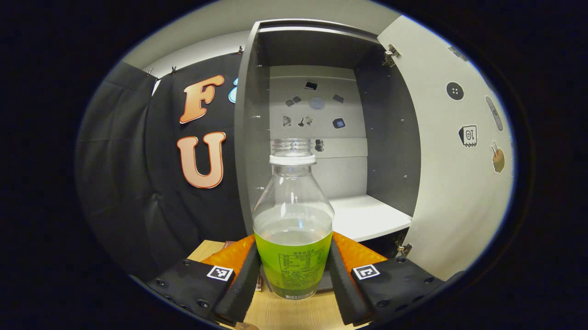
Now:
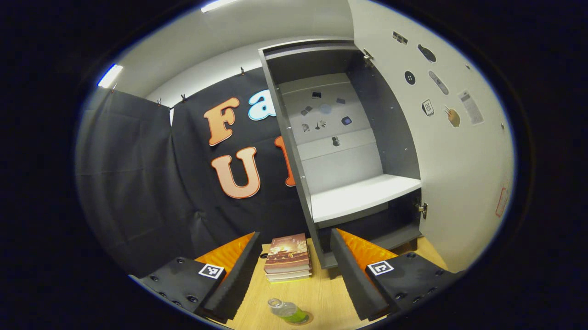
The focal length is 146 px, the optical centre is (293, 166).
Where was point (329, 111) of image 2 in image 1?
[320, 107]
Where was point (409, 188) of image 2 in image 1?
[396, 227]
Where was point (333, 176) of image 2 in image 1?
[304, 187]
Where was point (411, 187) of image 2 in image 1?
[398, 227]
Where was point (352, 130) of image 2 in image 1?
[342, 136]
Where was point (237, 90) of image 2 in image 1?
[227, 68]
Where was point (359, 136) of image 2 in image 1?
[349, 145]
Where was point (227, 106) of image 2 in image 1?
[210, 83]
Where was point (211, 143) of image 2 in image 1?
[182, 120]
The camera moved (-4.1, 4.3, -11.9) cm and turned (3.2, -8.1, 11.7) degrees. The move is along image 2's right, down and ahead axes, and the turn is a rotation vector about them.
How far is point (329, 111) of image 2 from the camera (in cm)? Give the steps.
Match in image 1: (320, 107)
Lens distortion: too large to triangulate
Estimated depth: about 59.9 cm
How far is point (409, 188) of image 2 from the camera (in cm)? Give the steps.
Match in image 1: (396, 227)
Lens distortion: too large to triangulate
Estimated depth: about 30.4 cm
